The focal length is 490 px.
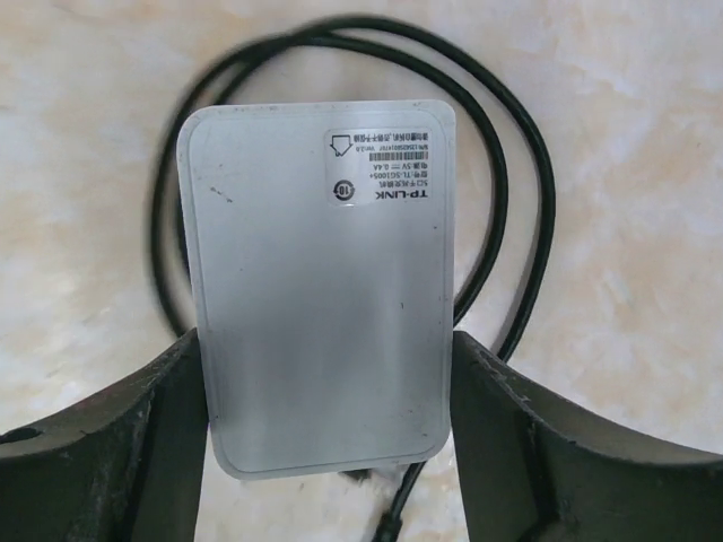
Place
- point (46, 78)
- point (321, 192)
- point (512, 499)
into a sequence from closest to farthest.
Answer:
point (512, 499) → point (321, 192) → point (46, 78)

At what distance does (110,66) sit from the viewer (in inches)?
7.36

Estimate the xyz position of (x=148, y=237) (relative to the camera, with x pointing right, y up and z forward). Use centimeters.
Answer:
(-8.6, 1.3, 19.4)

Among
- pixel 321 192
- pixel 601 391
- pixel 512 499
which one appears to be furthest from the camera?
pixel 601 391

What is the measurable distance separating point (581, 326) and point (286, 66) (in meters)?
0.160

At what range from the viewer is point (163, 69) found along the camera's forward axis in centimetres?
18.8

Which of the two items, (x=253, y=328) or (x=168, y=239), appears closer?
(x=253, y=328)

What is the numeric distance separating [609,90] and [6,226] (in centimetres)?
24.8

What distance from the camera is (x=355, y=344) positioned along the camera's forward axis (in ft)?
0.416

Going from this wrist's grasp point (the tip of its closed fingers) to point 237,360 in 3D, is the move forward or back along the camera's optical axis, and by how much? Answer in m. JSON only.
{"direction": "back", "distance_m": 0.025}

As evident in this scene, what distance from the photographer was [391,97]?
0.193 meters

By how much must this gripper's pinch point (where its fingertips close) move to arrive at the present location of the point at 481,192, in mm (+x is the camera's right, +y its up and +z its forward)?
(56, 53, 49)

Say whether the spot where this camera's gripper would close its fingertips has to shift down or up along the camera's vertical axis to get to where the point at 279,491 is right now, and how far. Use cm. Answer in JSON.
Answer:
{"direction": "down", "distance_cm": 7.3}

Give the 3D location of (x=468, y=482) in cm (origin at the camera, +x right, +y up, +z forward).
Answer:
(2.6, -5.1, 11.8)

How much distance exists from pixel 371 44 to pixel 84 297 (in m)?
0.153

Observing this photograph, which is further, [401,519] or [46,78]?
[401,519]

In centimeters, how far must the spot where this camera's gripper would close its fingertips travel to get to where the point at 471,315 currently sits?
7.5

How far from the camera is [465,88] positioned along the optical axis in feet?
0.634

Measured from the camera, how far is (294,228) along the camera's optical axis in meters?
0.119

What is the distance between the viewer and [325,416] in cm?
13.0

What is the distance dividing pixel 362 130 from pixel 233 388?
0.073 m

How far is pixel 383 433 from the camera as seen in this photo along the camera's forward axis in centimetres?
13.3

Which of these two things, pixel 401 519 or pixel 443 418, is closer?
pixel 443 418

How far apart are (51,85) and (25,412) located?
13.5cm

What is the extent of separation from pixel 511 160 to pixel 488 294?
0.178ft

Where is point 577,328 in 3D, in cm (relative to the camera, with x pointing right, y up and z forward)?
(9.0, -2.4, 20.5)

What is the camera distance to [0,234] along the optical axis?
19.2cm
